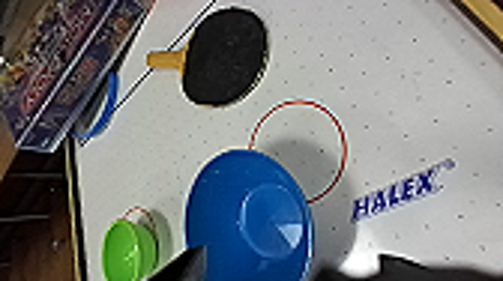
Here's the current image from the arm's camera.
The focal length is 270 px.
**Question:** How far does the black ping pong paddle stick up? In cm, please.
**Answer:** ~2.0 cm

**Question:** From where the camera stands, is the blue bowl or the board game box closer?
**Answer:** The blue bowl

